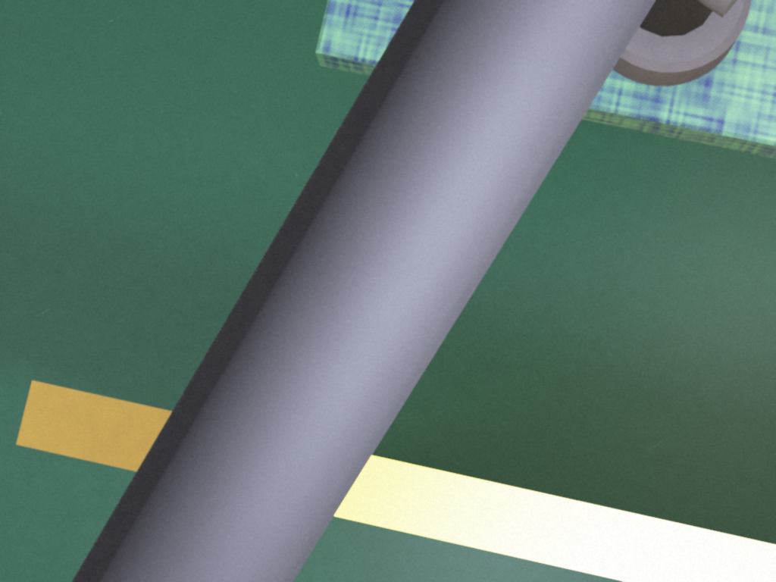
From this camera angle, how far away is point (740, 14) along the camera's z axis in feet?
2.645

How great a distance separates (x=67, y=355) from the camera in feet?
5.068

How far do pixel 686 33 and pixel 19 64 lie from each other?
93.7 centimetres

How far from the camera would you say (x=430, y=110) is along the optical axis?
0.364 meters

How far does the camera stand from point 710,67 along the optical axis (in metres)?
0.822

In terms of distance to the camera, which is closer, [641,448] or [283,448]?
[283,448]

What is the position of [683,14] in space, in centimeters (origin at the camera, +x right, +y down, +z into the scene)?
(14.2, -13.3, 77.0)

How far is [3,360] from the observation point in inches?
60.91

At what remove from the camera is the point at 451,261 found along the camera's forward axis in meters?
0.374

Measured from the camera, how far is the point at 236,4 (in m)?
1.582

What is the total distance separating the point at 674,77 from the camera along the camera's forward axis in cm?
81.8

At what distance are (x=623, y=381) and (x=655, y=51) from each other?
745 mm

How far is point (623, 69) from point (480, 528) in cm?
40.4

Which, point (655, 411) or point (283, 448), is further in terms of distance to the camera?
point (655, 411)

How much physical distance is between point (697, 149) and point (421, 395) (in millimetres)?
354

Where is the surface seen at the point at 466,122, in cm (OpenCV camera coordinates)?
(1.8, -3.8, 36.3)

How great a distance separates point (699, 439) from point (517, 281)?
0.740 feet

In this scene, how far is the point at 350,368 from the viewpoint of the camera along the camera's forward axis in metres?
0.377

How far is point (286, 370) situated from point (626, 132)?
1.209 metres

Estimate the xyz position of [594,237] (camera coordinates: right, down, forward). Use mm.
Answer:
(197, -51, 1536)
